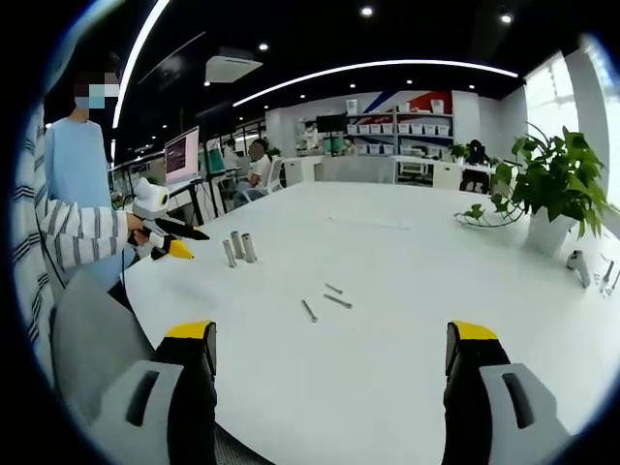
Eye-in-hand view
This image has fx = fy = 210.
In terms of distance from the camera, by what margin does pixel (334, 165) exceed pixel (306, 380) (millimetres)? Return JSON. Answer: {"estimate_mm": 1102}
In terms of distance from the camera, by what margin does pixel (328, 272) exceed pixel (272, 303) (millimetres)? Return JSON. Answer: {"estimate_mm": 69}
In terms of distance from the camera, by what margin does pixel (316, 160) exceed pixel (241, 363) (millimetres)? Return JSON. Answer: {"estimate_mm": 3607}
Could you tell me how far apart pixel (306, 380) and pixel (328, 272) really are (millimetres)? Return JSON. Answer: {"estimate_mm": 219}
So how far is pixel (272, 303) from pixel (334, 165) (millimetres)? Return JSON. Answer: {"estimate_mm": 1145}
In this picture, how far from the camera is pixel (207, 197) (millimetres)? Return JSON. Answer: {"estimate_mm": 2011}
